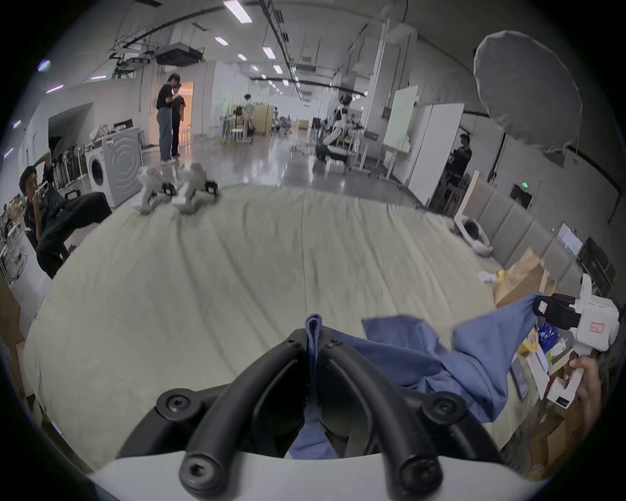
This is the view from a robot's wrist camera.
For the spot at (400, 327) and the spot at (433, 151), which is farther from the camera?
spot at (433, 151)
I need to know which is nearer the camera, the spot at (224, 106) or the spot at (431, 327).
spot at (431, 327)
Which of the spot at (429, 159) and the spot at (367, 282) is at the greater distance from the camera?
spot at (429, 159)
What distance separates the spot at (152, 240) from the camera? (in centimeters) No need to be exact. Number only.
42
